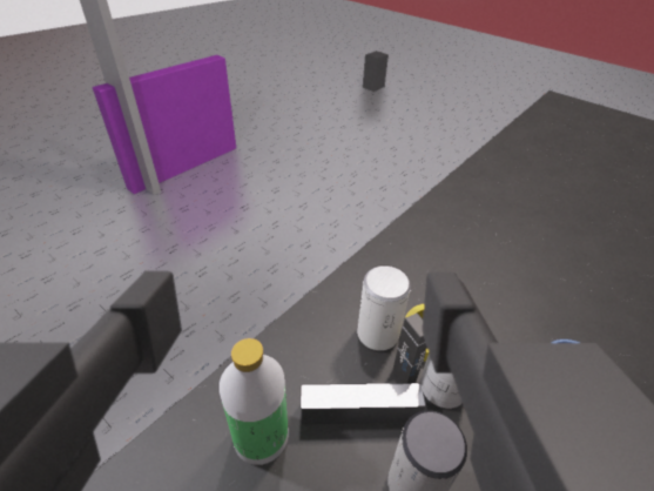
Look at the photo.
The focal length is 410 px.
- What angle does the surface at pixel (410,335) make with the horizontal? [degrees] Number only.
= 89
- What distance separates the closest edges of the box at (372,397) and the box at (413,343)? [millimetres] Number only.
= 19
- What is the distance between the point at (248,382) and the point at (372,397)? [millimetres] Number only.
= 186
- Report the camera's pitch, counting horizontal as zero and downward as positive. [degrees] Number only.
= 42
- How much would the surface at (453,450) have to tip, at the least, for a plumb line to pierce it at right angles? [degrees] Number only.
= 0
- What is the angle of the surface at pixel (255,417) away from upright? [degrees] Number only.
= 1
